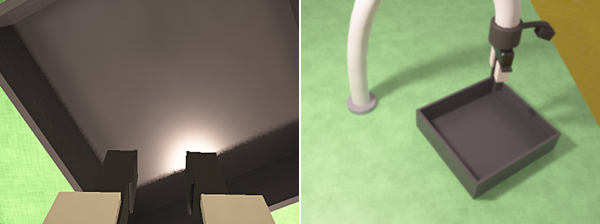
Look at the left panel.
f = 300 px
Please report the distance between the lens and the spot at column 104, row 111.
about 356 mm
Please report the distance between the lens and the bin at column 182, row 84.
about 340 mm
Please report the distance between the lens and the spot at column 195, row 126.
about 357 mm
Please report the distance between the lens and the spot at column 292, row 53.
about 322 mm
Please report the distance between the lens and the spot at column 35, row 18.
about 324 mm
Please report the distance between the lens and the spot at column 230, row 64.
about 330 mm
